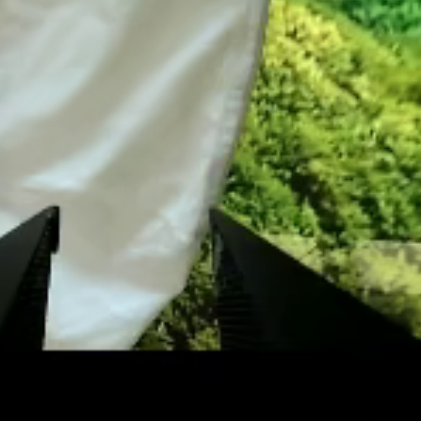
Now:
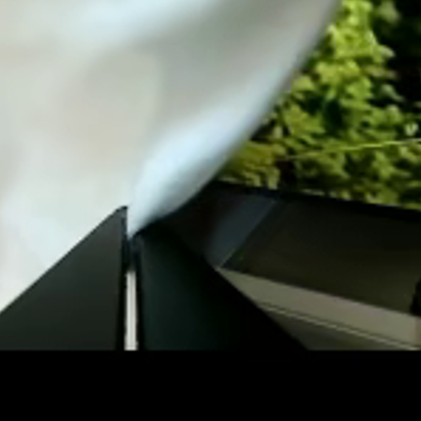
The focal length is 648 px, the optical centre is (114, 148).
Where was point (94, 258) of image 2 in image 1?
on the gripper
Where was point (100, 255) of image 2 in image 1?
on the gripper
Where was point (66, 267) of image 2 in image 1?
on the gripper
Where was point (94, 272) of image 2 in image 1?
on the gripper
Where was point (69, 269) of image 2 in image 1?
on the gripper
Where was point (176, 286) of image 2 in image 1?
on the gripper
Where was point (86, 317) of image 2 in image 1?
on the gripper
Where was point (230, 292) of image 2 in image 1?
on the gripper
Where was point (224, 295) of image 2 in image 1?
on the gripper
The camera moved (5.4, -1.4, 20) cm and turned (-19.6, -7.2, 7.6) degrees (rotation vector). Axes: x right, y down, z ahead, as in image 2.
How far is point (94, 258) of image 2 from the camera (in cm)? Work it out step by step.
Same point in image 1: it moves with the camera, so can't triangulate
Depth: about 13.2 cm
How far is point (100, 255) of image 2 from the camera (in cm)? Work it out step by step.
Same point in image 1: it moves with the camera, so can't triangulate
Depth: about 13.4 cm
